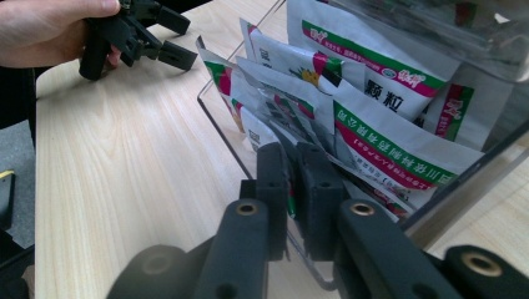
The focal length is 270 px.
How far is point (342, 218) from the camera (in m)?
0.067
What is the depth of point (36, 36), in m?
0.263
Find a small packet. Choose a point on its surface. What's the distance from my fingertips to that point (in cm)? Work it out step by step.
Where the fingertips would meet: at (285, 165), depth ≈ 11.2 cm
Small packet: at (411, 71), depth ≈ 9.0 cm
Ahead = object depth − fingertip depth = 9.0 − 11.2 = -2.2 cm
Right of the fingertips ≈ 4.0 cm
Down from the fingertips ≈ -3.2 cm
Distance = √(ahead² + right² + down²) = √((-2.2)² + 4.0² + (-3.2)²) = 5.6 cm
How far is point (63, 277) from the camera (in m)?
0.189
